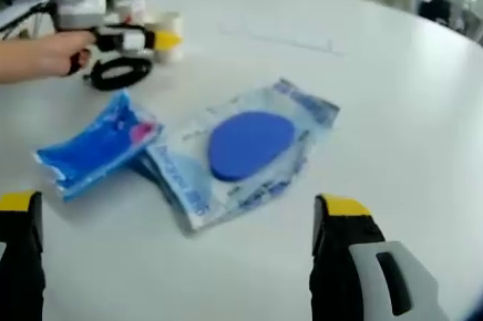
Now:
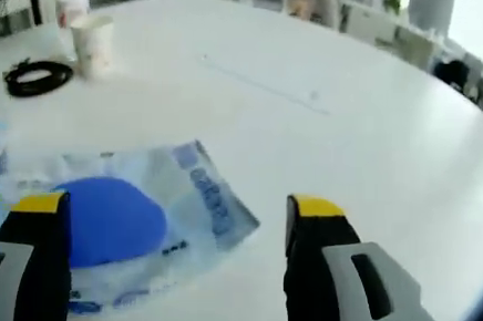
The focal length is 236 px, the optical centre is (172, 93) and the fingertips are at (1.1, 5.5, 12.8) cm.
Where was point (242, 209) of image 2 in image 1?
[327, 104]
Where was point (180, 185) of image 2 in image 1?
[287, 103]
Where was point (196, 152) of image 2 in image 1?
[284, 85]
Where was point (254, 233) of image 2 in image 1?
[338, 115]
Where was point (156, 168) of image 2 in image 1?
[270, 98]
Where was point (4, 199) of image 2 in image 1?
[177, 153]
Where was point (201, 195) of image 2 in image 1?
[301, 104]
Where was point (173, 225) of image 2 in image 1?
[296, 124]
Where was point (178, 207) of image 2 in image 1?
[294, 114]
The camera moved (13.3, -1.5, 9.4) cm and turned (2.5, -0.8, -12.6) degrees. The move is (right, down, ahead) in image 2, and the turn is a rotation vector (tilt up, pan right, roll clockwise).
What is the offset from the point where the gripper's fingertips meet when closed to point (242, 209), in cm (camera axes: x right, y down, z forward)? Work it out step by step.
Match in image 1: (327, 104)
Lens distortion: too large to triangulate
Depth ≈ 14.1 cm
Right of the camera ≈ 4.7 cm
Down from the camera ≈ 7.9 cm
From the fingertips = (right, down, depth) - fingertips = (4.7, 7.9, 14.1) - (1.1, 5.5, 12.8) = (3.6, 2.4, 1.3) cm
Would closing now pinch that exact spot? no
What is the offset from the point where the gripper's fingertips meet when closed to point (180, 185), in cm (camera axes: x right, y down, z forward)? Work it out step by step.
Match in image 1: (287, 103)
Lens distortion: too large to triangulate
Depth ≈ 17.0 cm
Right of the camera ≈ 0.6 cm
Down from the camera ≈ 7.0 cm
From the fingertips = (right, down, depth) - fingertips = (0.6, 7.0, 17.0) - (1.1, 5.5, 12.8) = (-0.5, 1.5, 4.2) cm
Would closing now pinch that exact spot? no
